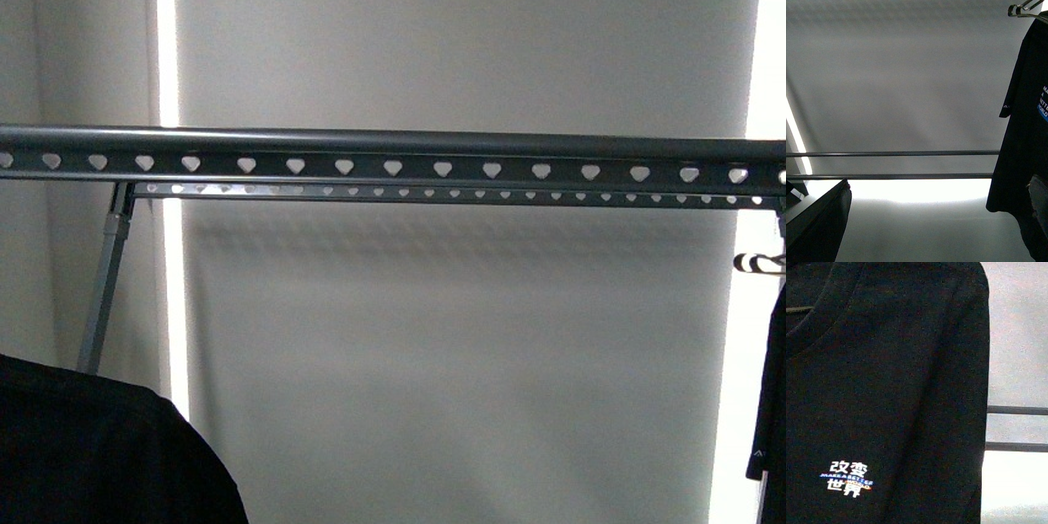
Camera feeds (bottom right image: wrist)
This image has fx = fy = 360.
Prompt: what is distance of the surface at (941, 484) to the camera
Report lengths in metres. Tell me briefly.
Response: About 0.341 metres.

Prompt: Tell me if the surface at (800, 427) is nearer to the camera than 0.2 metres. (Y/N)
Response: N.

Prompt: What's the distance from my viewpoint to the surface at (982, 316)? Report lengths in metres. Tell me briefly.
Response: Close to 0.274 metres.

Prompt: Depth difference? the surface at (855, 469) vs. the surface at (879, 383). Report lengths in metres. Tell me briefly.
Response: I'd say 0.044 metres.

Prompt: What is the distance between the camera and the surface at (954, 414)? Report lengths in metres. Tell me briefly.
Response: It's about 0.309 metres away.

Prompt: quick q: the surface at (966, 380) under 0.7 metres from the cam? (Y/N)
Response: Y.

